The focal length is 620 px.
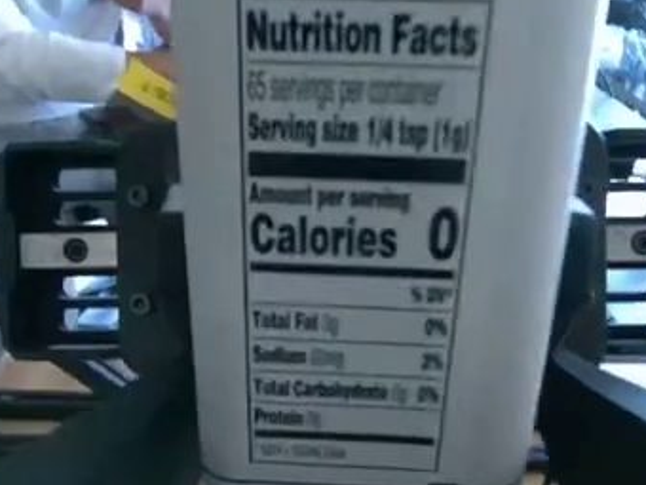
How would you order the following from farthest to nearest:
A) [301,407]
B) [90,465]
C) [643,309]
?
1. [643,309]
2. [301,407]
3. [90,465]

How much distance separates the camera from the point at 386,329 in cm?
7.8

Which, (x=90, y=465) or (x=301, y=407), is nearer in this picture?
(x=90, y=465)

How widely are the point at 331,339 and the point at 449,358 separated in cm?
1.5

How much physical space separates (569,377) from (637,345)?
0.226 ft

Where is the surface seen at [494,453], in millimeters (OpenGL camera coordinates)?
(24, -29, -84)

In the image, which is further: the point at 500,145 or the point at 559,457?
the point at 559,457

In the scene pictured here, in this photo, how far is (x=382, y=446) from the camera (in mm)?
85

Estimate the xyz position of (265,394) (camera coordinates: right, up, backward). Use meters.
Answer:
(-0.008, -0.021, -0.083)

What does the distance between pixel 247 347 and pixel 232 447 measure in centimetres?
1.7

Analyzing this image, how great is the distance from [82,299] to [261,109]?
0.12 m

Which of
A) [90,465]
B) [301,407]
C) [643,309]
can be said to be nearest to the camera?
[90,465]

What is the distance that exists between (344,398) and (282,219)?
2.6 cm

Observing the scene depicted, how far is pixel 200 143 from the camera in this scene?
71 millimetres

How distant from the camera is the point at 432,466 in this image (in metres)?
0.09

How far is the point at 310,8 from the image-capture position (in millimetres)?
65

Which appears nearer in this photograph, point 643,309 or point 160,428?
point 160,428

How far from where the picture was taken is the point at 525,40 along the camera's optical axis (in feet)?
0.21

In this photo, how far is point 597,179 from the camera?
0.467 feet

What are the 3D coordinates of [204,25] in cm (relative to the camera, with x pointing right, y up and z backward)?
(-1.3, 2.3, -6.7)

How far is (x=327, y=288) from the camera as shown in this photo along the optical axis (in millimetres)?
77

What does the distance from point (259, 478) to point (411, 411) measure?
2.5 cm

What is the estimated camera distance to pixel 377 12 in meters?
0.07
